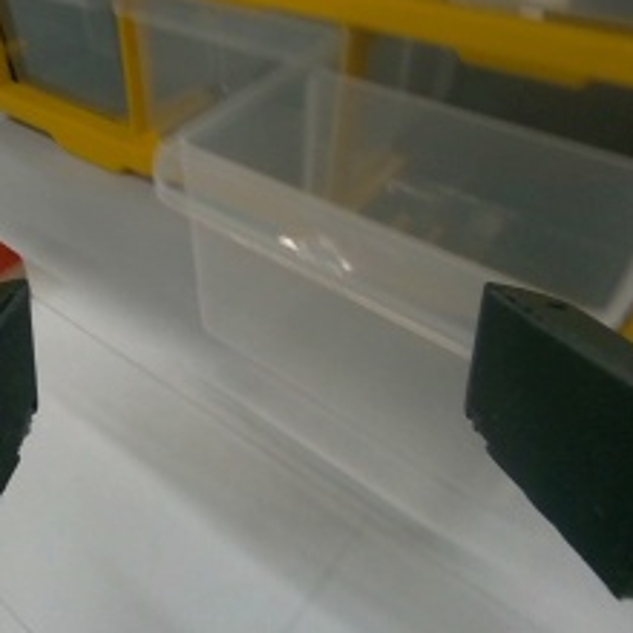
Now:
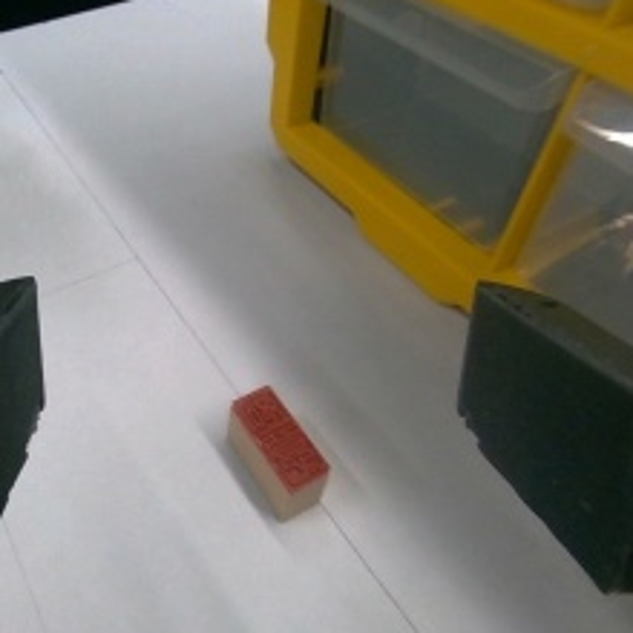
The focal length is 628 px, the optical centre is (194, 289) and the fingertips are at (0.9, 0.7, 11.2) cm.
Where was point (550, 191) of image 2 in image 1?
[140, 64]
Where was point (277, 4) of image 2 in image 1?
out of view
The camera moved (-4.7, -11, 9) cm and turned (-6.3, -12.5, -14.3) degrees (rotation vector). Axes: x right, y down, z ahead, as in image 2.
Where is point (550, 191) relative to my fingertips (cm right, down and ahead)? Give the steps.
Match in image 1: (140, 64)
Lens distortion: small
Corrected for the turn = (140, 64) rotated by (6.3, 12.5, 14.3) degrees = (347, -10)
Disparity in x = 347 - 550 = -203 px
Pixels from centre = 347 - 194 = 153 px
Depth = (focal length × move right - pixels from centre × move ahead) / disparity = (628 × (-4.7) - 153 × 9) / (-203) = (-2951.6 - 1377) / (-203) = -4328.6 / (-203) = 21.3 cm
Right of the camera = (x - centre x) × depth / focal length = (550 - 194) × 21.3 / 628 = 12.1 cm
Down from the camera = (y - centre y) × depth / focal length = (191 - 289) × 21.3 / 628 = -3.3 cm
Offset = (right, down, depth) - fingertips = (12.1, -3.3, 21.3) - (0.9, 0.7, 11.2) = (11.2, -4.0, 10.1) cm
Between the fingers? no
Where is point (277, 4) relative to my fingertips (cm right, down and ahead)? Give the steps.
Match in image 1: out of view, so can't triangulate
Depth by eye ≈ 27.7 cm
Right of the camera = (x - centre x) × depth / focal length = (277 - 194) × 27.7 / 628 = 3.7 cm
Down from the camera = (y - centre y) × depth / focal length = (4 - 289) × 27.7 / 628 = -12.6 cm
Offset = (right, down, depth) - fingertips = (3.7, -12.6, 27.7) - (0.9, 0.7, 11.2) = (2.8, -13.3, 16.5) cm
Between the fingers? no
